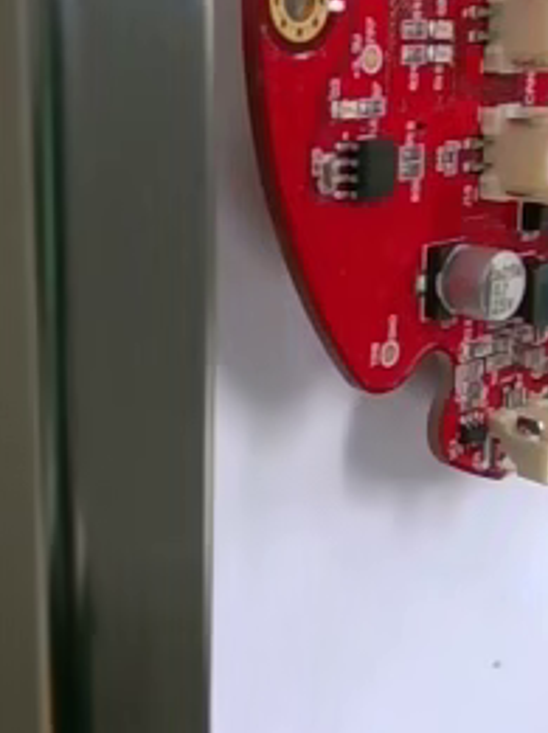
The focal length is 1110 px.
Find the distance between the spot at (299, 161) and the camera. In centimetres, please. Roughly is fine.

9 centimetres

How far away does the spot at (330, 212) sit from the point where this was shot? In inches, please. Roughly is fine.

4 inches

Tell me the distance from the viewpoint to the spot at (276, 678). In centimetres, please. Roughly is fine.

12 centimetres

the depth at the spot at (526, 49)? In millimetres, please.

97 millimetres

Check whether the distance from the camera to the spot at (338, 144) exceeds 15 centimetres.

no

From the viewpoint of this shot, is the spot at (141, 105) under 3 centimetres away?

no

